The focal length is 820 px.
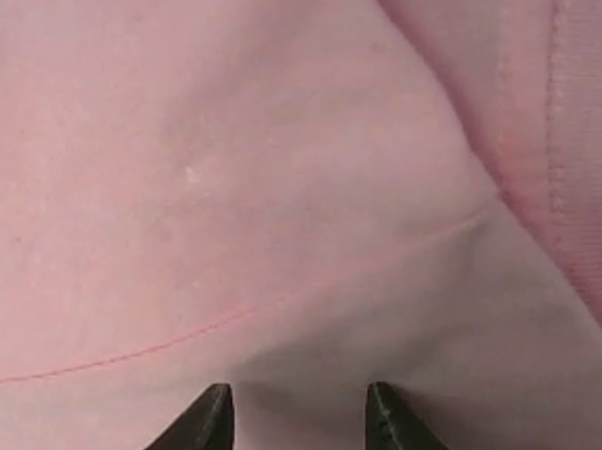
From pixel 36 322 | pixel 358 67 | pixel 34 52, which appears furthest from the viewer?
pixel 36 322

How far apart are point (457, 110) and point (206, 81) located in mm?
42

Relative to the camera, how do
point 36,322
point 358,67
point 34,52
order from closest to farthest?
point 358,67, point 34,52, point 36,322

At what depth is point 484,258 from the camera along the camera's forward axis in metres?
0.131

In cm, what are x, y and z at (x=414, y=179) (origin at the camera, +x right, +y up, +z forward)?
(1.8, 0.7, 13.1)

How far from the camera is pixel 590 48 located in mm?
117

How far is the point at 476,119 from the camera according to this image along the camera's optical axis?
12.5 cm

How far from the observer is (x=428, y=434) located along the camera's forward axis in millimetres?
113

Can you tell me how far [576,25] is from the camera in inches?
4.60

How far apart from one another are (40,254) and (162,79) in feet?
0.160

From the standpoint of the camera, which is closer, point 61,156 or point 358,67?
point 358,67

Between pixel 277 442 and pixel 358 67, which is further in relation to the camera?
pixel 277 442

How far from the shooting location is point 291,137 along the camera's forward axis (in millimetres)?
137

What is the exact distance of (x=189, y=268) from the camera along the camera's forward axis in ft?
0.506

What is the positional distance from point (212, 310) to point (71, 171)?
1.47 inches

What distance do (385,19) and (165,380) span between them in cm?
8.5

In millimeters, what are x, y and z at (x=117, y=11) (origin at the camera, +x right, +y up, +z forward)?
(-31, 36, 141)

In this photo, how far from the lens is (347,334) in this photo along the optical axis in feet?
0.476

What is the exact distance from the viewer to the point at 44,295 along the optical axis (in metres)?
0.169

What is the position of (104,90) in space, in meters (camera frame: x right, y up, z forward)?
(-0.035, 0.024, 0.146)

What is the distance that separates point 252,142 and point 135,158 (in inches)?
0.92

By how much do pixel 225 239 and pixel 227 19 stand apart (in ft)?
0.127

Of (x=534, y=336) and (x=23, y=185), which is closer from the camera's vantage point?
(x=534, y=336)
